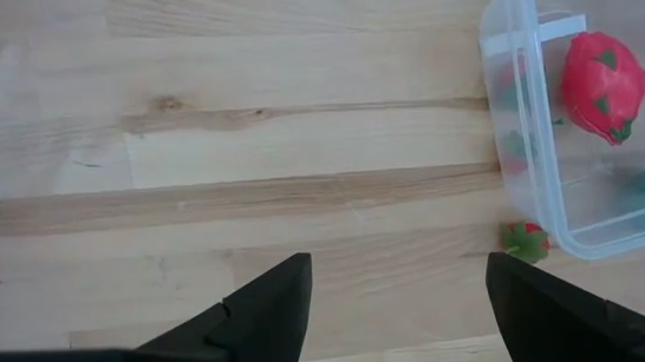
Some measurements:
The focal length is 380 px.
Looking at the gripper, is the small strawberry @ (526,244) off to its left or its right? Answer: Right
How far is it, along the gripper's heading, from the fingertips to the small strawberry @ (526,244), in millimeters? Roughly is fine. Don't use digits. Answer: One hundred fifty millimetres
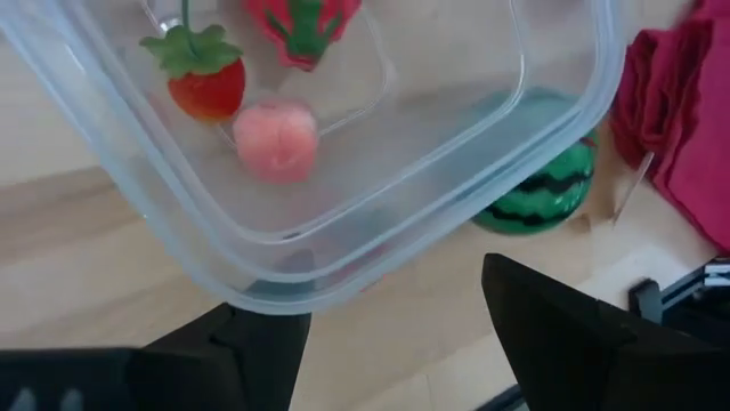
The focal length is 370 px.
Looking at the gripper, is the tupperware @ (439,131) off to its left or its right? Answer: Right
How far is it, along the gripper's heading, from the fingertips to the tupperware @ (439,131), in millimeters? Roughly is fine. Don't use digits. Answer: Eighty-five millimetres
